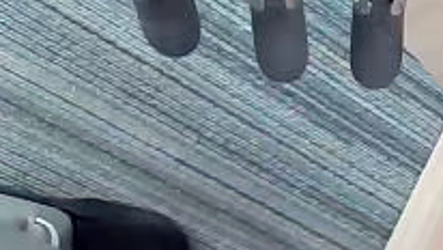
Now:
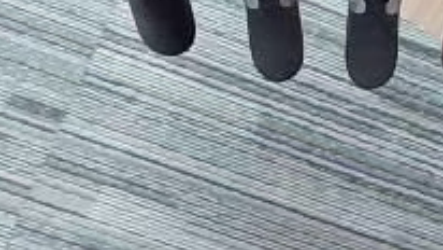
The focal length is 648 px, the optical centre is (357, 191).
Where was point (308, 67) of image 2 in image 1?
out of view
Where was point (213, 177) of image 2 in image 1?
out of view
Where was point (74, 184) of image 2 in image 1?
out of view
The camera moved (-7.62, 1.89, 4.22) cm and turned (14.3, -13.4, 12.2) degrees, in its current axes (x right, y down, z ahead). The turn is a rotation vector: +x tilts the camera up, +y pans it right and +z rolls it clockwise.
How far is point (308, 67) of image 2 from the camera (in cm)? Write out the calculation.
Match in image 1: out of view, so can't triangulate
Depth ≈ 59.9 cm
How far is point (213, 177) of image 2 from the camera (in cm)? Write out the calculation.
Match in image 1: out of view, so can't triangulate
Depth ≈ 56.4 cm
